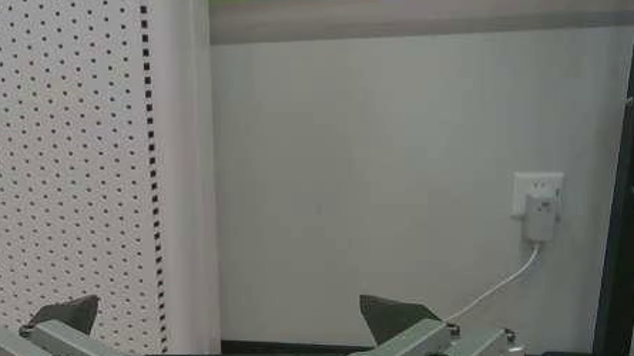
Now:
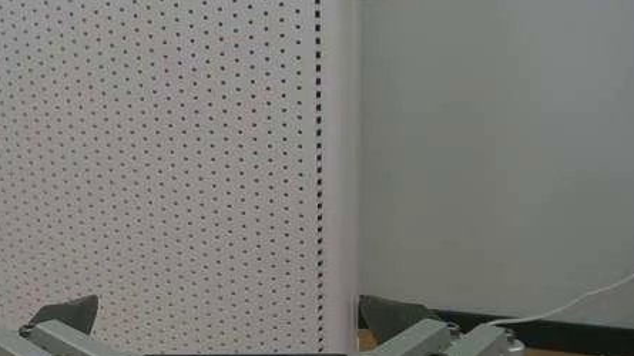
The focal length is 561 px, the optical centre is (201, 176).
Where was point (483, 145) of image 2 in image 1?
[339, 188]
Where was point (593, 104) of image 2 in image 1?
[432, 150]
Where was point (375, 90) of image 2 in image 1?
[237, 135]
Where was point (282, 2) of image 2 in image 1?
[110, 79]
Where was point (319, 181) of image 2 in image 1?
[157, 258]
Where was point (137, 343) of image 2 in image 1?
out of view
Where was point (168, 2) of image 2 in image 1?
out of view
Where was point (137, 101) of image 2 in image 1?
out of view
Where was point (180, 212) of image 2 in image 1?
[16, 291]
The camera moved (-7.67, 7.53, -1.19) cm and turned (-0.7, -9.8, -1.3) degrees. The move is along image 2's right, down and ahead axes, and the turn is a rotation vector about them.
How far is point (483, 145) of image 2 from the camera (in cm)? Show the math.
Same point in image 1: (339, 188)
Lens distortion: small
Corrected for the turn = (339, 188) rotated by (0.7, 9.8, 1.3) degrees = (446, 186)
Disparity in y = 186 - 145 = 41 px
Pixels from centre = 186 - 176 = 10 px
Depth = (focal length · move down - pixels from centre · move ahead) / disparity = (561 · 7.53 - 10 · (-1.19)) / 41 = (4224.33 - (-11.9)) / 41 = 4236.23 / 41 = 103.3 cm
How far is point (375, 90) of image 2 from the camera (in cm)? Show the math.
Same point in image 1: (237, 135)
Lens distortion: small
Corrected for the turn = (237, 135) rotated by (0.7, 9.8, 1.3) degrees = (337, 129)
Disparity in y = 129 - 90 = 39 px
Pixels from centre = 129 - 176 = -47 px
Depth = (focal length · move down - pixels from centre · move ahead) / disparity = (561 · 7.53 - (-47) · (-1.19)) / 39 = (4224.33 - 55.93) / 39 = 4168.4 / 39 = 106.9 cm
